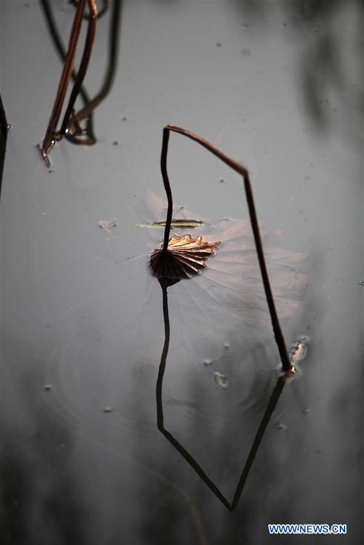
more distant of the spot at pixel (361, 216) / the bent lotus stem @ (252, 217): the spot at pixel (361, 216)
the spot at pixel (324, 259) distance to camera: 1.65 m
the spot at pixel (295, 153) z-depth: 1.83 m
